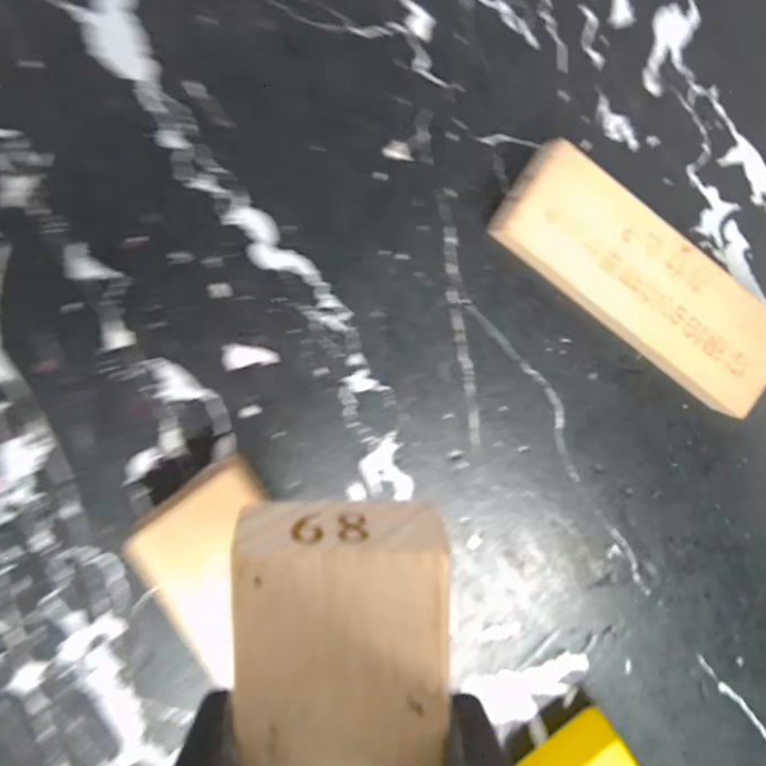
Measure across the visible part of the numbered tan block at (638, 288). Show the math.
Real span ≈ 2.7 cm
Edge pixels: (608, 327), (681, 234)
Span in the image = sqrt((681 - 608)^2 + (327 - 234)^2) = 118 px
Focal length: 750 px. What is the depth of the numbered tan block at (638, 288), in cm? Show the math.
Distance = focal length * real span / span in the image = 750 * 2.7 / 118 = 17.2 cm
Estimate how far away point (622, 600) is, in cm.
20.0
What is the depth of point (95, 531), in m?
0.18
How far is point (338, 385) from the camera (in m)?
0.19
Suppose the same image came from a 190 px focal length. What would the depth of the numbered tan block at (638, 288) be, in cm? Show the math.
Distance = focal length * real span / span in the image = 190 * 2.7 / 118 = 4.3 cm
